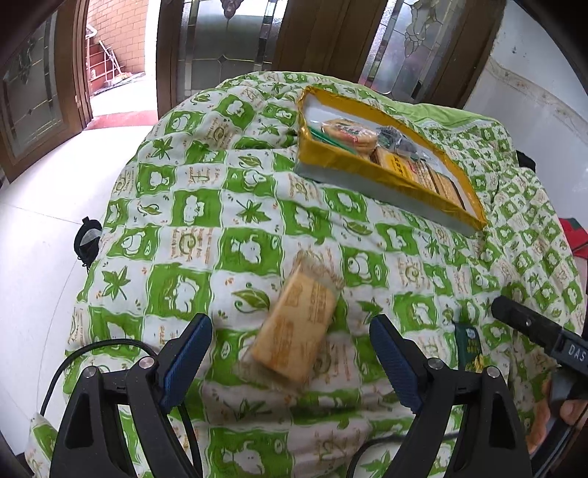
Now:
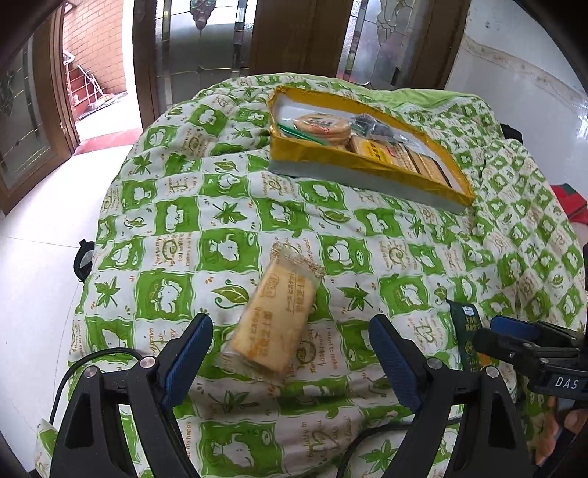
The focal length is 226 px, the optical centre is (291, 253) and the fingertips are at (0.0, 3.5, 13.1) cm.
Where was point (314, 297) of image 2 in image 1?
[334, 309]
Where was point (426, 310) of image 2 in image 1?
[435, 330]
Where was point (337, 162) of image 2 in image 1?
[363, 173]
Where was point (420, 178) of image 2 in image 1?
[438, 199]
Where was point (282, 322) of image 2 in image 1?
[303, 333]
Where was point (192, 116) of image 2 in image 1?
[219, 105]
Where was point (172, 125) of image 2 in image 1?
[197, 111]
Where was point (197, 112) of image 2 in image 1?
[225, 101]
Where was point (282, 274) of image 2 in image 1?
[305, 283]
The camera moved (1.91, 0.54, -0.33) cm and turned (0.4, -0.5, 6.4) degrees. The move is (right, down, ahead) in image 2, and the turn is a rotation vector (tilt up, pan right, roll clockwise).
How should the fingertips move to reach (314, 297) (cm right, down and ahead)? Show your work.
Same point in image 1: (334, 309)
Lens distortion: small
With the camera's turn undone = (334, 309) rotated by (-0.4, 0.5, -6.4) degrees = (342, 306)
Disparity in x = 342 − 314 = 28 px
Pixels from centre = 342 − 291 = 51 px
Depth = (focal length × move right − pixels from centre × move ahead) / disparity = (226 × 1.91 − 51 × (-0.33)) / 28 = (431.66 − (-16.83)) / 28 = 448.49 / 28 = 16.0 cm
Right of the camera = (x − centre x) × depth / focal length = (314 − 291) × 16.0 / 226 = 1.6 cm
Down from the camera = (y − centre y) × depth / focal length = (297 − 253) × 16.0 / 226 = 3.1 cm
Offset = (right, down, depth) − fingertips = (1.6, 3.1, 16.0) − (0.0, 3.5, 13.1) = (1.6, -0.4, 2.9) cm
Between the fingers? no
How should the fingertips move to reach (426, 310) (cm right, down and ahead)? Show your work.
Same point in image 1: (435, 330)
Lens distortion: too large to triangulate
Depth by eye ≈ 16.0 cm
Right of the camera ≈ 11.4 cm
Down from the camera ≈ 4.8 cm
Offset = (right, down, depth) − fingertips = (11.4, 4.8, 16.0) − (0.0, 3.5, 13.1) = (11.4, 1.3, 2.9) cm
Between the fingers? no
